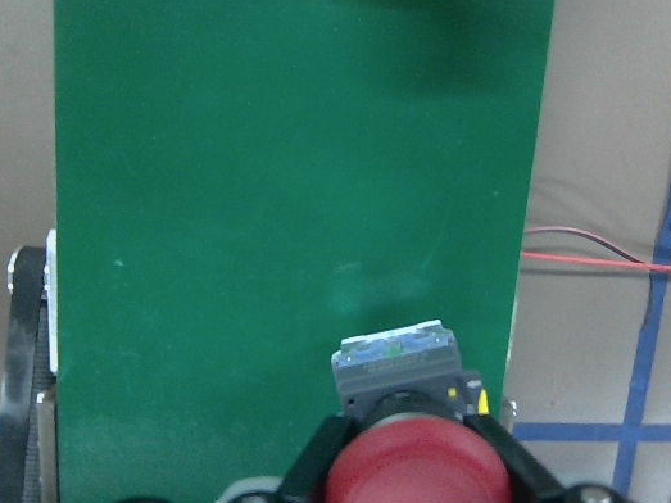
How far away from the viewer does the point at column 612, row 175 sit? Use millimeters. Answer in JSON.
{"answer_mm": 268}
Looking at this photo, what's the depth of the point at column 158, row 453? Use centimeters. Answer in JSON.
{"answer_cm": 20.6}
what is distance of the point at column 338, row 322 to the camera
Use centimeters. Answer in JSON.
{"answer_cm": 19.9}
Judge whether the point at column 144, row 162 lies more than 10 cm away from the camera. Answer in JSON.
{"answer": true}
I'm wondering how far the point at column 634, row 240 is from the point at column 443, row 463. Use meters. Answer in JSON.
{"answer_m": 0.206}
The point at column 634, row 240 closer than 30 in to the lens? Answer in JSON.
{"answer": true}
